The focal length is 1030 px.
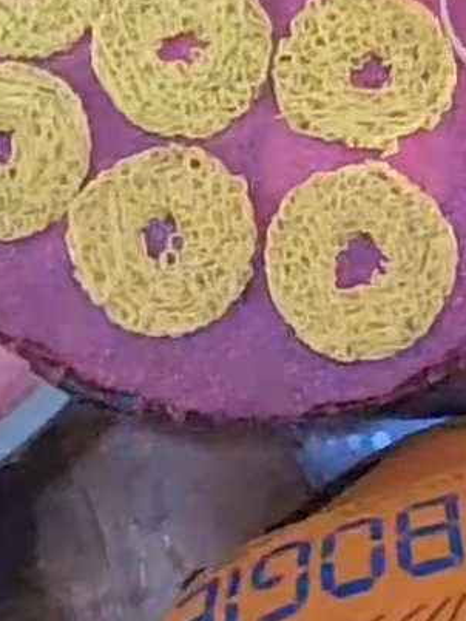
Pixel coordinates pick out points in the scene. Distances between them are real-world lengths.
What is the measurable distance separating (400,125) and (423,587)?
0.676 feet

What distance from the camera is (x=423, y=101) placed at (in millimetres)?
439

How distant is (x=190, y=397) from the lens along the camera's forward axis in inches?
17.79

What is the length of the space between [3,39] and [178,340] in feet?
0.527

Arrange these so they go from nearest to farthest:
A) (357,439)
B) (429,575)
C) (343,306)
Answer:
1. (429,575)
2. (343,306)
3. (357,439)

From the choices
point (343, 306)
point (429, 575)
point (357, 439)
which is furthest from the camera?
point (357, 439)

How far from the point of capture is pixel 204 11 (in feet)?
1.518

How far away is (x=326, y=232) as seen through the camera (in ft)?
1.448

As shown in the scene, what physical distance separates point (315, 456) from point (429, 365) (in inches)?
7.35

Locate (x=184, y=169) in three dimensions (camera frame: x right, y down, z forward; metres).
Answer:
(-0.021, -0.063, 0.458)

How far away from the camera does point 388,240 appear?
437 millimetres

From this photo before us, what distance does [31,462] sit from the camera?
623 mm

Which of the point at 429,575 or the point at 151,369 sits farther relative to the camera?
the point at 151,369

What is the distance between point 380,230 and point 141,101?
0.123 metres

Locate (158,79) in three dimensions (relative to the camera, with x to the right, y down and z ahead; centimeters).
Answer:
(-3.4, -10.4, 46.1)

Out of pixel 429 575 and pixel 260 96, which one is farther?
pixel 260 96

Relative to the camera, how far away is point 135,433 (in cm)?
62.7

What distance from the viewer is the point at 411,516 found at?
0.344 m

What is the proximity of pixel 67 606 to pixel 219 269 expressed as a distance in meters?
0.263

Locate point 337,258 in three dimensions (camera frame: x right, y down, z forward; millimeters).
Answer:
(45, -22, 443)

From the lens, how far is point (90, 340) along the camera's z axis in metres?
0.466

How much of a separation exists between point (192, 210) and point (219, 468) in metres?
0.214

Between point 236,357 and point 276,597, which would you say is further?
point 236,357
